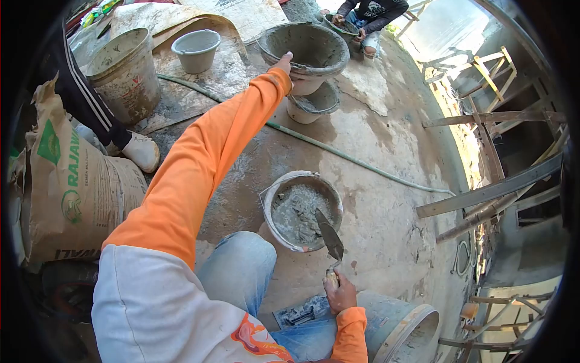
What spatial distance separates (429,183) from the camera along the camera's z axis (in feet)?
3.533

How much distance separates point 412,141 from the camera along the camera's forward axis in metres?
1.106

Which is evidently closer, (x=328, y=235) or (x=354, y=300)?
(x=354, y=300)

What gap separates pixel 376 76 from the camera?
1.222 metres

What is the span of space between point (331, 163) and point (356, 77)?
2.596 feet

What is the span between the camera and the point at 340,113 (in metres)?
0.941

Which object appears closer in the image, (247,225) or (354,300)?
(354,300)

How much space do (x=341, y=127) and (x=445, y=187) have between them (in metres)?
1.071

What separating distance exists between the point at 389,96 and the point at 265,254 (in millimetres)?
1430

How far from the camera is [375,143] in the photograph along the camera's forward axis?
969 mm

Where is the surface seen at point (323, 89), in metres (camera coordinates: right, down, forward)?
(0.149, -0.466, 0.802)

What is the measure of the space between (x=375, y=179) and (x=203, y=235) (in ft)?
2.751

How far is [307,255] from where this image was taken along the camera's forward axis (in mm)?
696

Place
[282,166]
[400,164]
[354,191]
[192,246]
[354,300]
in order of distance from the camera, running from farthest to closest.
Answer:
[400,164] → [354,191] → [282,166] → [354,300] → [192,246]

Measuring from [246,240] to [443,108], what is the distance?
2.776 meters

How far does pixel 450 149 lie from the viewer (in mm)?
1492

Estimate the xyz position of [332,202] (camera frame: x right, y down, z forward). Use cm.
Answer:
(13.6, 5.4, 62.0)

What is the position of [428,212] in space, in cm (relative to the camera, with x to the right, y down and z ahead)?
(78.8, 14.8, 86.0)

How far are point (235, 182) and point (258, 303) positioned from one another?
46.7 cm

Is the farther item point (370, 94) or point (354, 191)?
point (370, 94)

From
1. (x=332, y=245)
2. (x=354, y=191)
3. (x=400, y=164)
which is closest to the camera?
(x=332, y=245)

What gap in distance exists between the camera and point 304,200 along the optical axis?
623 millimetres

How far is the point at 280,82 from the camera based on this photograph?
0.342 meters
